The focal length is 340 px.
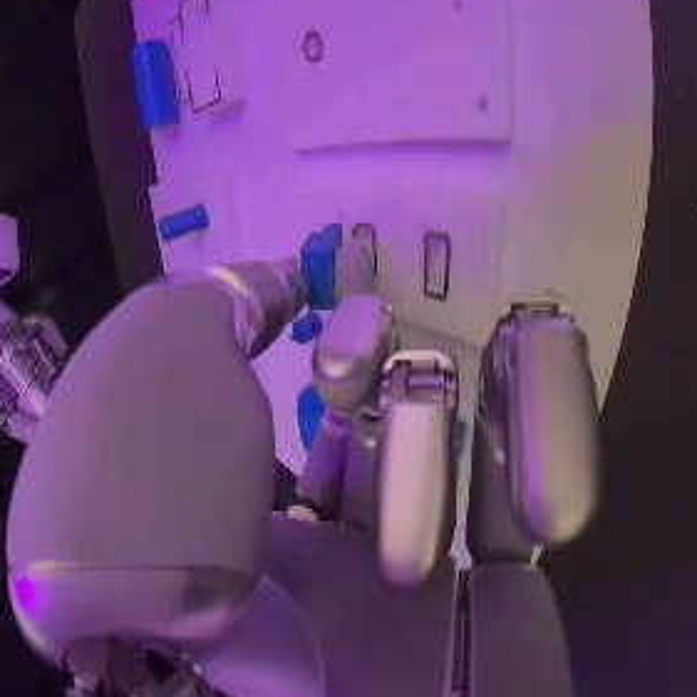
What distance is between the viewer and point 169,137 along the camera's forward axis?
23.4cm

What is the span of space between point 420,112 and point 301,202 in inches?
3.08

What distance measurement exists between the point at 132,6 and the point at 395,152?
29.4 centimetres

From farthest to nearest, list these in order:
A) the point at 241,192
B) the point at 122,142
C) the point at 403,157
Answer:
the point at 122,142, the point at 241,192, the point at 403,157

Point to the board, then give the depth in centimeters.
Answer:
[412, 26], 11.0 centimeters

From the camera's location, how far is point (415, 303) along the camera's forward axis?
15.6 cm

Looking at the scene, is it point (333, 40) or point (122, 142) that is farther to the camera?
point (122, 142)

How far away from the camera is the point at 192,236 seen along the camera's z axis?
0.25 meters

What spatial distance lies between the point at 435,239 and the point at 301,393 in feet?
0.44

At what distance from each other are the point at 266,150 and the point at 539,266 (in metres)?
0.15

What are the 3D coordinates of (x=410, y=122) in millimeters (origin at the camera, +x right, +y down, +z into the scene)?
(28, -72, 125)

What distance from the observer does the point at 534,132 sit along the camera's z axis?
106 millimetres

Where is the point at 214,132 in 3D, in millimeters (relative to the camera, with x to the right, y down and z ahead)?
(-87, -118, 199)

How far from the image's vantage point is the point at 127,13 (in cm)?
22.0

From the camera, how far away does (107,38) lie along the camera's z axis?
255mm

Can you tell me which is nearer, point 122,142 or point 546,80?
point 546,80

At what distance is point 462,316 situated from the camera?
14.5cm

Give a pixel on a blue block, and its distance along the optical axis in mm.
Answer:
[155, 83], 189 mm

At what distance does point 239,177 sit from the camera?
19.9cm
